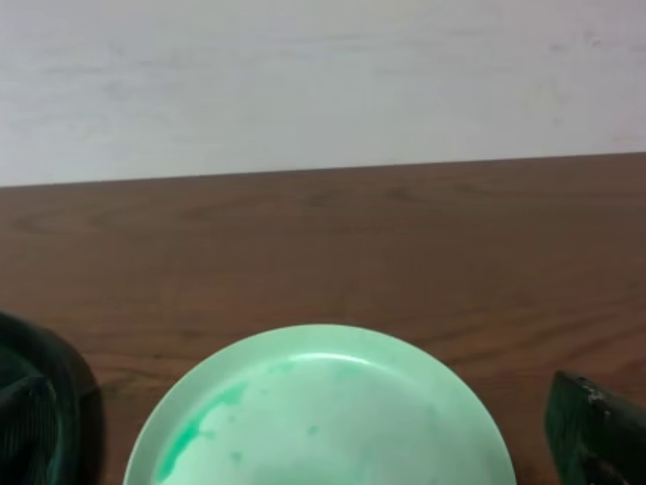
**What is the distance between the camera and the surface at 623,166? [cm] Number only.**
59.5

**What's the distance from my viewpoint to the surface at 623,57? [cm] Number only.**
56.6

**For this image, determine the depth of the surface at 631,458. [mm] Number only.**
74

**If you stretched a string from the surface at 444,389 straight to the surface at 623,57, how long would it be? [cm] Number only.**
48.7

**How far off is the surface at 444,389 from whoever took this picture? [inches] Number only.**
11.0

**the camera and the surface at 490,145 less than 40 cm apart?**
no

